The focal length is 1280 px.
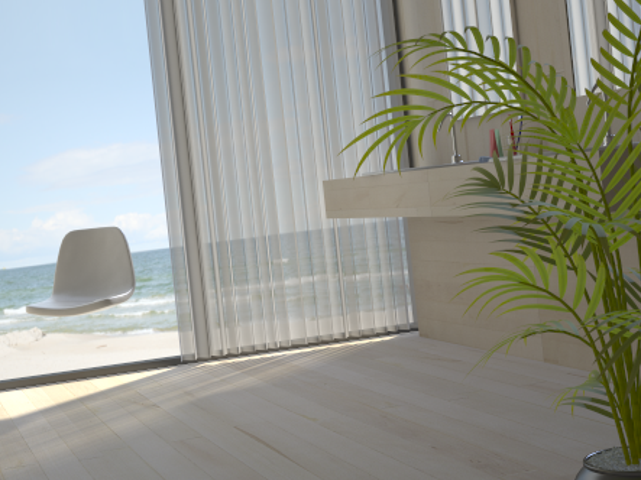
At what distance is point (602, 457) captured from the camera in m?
2.39

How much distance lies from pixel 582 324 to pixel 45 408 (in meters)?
3.17

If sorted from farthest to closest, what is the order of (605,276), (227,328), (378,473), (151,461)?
(227,328) → (151,461) → (378,473) → (605,276)

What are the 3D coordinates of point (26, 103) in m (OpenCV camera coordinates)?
(-3.62, -1.68, 15.62)

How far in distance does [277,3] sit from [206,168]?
838 millimetres

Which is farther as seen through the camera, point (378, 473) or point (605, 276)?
point (378, 473)

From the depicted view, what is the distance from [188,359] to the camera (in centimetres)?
577

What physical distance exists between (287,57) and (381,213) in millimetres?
1067

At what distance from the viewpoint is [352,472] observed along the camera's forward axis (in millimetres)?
3390

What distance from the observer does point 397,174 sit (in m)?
5.02

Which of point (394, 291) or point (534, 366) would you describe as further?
point (394, 291)

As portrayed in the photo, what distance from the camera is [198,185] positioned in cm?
579

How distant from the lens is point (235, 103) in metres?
5.84

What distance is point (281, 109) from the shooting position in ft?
19.3

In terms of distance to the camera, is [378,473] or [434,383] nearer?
[378,473]

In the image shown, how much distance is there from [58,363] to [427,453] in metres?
12.8

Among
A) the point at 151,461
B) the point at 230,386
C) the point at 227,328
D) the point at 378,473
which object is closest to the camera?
the point at 378,473

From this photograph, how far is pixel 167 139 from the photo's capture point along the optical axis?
225 inches

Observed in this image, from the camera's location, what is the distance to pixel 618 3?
84.1 inches

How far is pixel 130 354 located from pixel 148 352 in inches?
8.6

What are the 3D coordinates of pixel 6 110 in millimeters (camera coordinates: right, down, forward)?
(-3855, -1591, 15576)

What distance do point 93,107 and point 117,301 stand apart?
1101 centimetres

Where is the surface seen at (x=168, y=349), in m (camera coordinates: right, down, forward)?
(-1.90, 1.36, 16.02)
